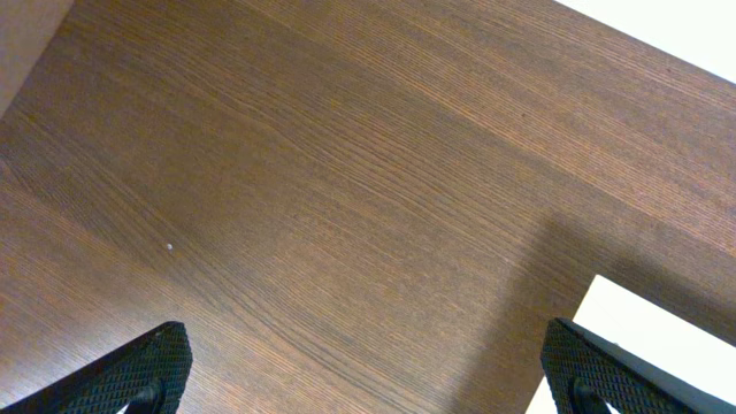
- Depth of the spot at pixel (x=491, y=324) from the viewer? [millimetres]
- It's about 337 millimetres away.
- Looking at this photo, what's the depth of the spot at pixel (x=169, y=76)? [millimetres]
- The camera is 384 millimetres from the spot at pixel (x=169, y=76).
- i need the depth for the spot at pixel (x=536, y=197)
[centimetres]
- Roughly 34.8 centimetres from the viewpoint.
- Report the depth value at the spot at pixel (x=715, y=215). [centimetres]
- I'd say 33.5 centimetres.
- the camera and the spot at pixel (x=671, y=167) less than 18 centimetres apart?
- No
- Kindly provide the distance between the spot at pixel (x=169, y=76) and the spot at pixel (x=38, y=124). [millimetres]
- Around 148 millimetres, point to point.
